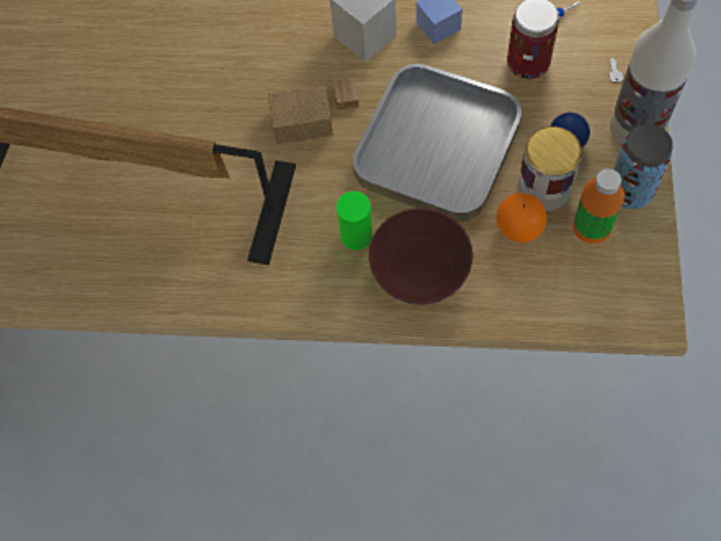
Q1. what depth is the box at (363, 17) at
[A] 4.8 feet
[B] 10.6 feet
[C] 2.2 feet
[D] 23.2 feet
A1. A

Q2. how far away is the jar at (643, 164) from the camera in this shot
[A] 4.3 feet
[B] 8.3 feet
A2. A

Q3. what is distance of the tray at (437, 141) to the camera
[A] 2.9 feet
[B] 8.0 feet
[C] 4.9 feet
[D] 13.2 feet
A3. C

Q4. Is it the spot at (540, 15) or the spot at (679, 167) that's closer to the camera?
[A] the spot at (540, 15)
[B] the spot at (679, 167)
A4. A

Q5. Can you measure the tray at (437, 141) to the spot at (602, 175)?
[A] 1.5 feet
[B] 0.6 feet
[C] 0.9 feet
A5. C

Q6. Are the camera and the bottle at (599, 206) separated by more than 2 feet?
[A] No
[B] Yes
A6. B

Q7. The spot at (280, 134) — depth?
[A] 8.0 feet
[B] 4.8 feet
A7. B

